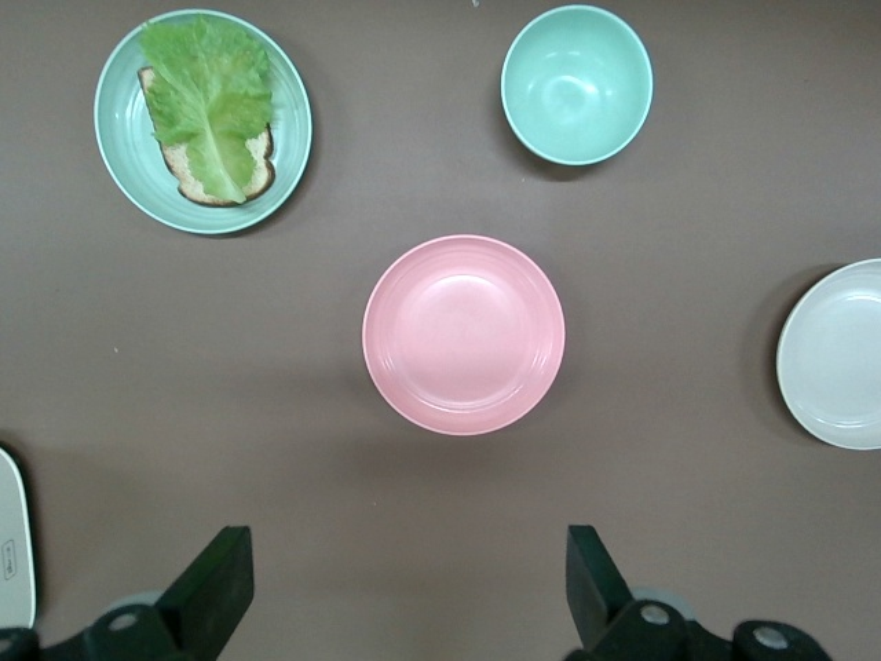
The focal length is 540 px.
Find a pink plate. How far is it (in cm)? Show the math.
Position in the image: (463, 338)
Edge pixels: (362, 335), (563, 335)
Span in the image = 563 - 362 = 201 px
Real span ≈ 19.8 cm
Depth = focal length × real span / span in the image = 540 × 19.8 / 201 = 53.2 cm
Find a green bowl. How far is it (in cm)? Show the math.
Position in the image: (576, 72)
Edge pixels: (501, 85), (651, 85)
Span in the image = 651 - 501 = 150 px
Real span ≈ 13.4 cm
Depth = focal length × real span / span in the image = 540 × 13.4 / 150 = 48.2 cm
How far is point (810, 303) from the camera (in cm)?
52.5
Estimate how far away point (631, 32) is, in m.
0.470
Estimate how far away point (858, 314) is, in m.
0.538
